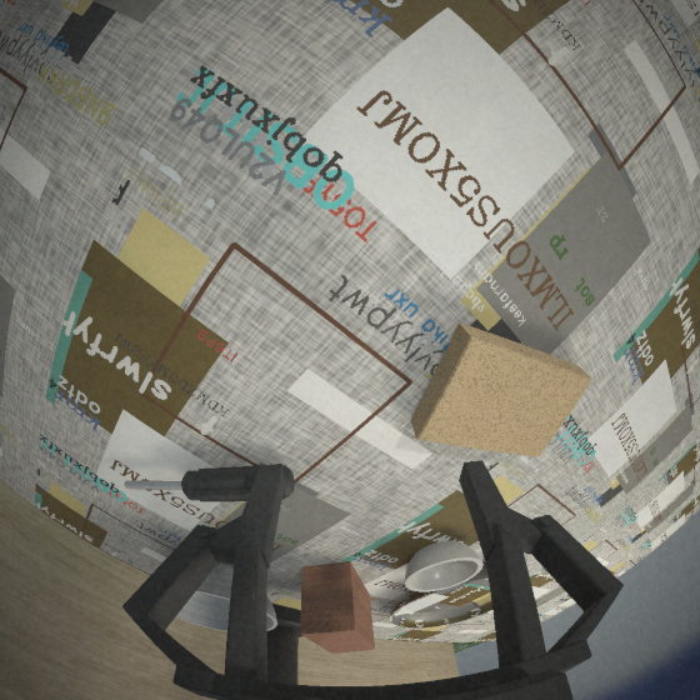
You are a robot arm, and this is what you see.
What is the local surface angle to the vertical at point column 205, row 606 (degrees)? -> 31
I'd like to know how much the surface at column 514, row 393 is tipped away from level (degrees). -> 0
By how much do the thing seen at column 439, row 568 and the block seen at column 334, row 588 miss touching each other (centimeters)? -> 4.0
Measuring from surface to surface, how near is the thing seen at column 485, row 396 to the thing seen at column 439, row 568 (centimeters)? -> 10.2
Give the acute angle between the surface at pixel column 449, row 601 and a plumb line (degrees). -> 90
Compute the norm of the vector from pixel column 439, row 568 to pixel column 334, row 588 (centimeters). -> 9.5
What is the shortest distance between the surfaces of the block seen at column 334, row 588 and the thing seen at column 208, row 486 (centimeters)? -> 11.4
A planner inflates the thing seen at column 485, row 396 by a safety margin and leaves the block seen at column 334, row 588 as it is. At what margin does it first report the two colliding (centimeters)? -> 15.4
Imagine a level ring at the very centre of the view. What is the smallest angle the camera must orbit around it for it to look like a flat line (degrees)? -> 62
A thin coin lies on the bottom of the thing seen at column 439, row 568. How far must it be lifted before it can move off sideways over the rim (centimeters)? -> 1.7
